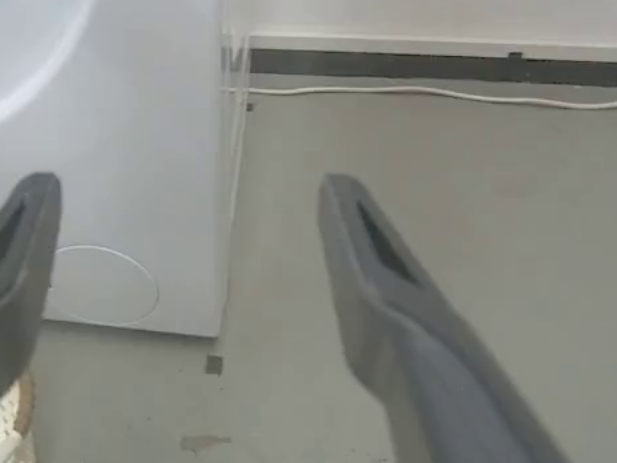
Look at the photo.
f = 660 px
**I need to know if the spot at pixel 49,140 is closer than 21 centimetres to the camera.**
no

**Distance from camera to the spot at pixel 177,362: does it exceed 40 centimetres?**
yes

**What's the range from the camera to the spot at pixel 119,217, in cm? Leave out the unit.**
52.8

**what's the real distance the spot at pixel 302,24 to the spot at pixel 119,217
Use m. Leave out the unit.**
0.576

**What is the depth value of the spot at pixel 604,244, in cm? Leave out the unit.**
83.7

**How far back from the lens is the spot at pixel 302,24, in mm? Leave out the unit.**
992

